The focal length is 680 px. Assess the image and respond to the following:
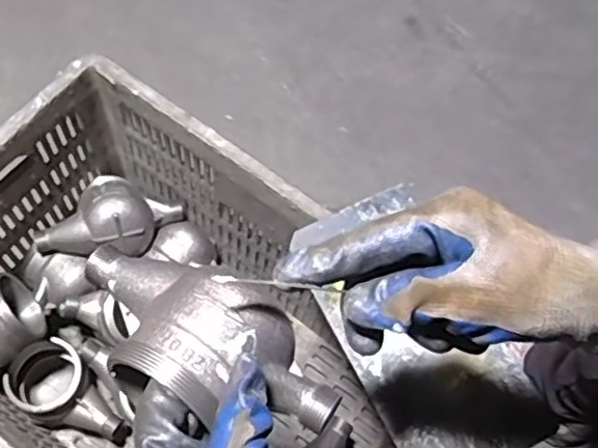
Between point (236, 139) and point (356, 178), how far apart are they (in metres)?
0.172

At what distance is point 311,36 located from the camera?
3.313 feet

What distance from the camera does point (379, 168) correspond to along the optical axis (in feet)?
3.047

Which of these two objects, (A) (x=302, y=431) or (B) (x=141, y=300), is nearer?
(B) (x=141, y=300)

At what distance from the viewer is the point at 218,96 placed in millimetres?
957

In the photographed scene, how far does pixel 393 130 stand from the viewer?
37.66 inches

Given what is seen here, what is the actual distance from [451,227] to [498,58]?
764mm

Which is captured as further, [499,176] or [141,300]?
[499,176]

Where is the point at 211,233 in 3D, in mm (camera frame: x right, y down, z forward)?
(-102, 11, 783)

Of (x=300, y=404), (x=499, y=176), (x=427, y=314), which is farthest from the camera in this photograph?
(x=499, y=176)

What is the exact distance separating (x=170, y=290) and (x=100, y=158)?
43.9cm

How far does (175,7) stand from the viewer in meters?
1.019

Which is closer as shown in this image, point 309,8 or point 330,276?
point 330,276

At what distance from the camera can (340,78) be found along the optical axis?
987 millimetres

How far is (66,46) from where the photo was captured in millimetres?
962

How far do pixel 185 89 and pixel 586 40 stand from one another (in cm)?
59.2

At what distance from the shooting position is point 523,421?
0.524 meters

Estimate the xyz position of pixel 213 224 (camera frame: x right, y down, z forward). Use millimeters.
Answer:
(-97, 1, 764)

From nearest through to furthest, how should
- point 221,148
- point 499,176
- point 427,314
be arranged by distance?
1. point 427,314
2. point 221,148
3. point 499,176

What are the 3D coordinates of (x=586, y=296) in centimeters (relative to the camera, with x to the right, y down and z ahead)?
(12.5, 3.2, 30.6)

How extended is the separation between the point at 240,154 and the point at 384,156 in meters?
0.365

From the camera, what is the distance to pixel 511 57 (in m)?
1.011

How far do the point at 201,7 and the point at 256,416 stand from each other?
2.749 ft
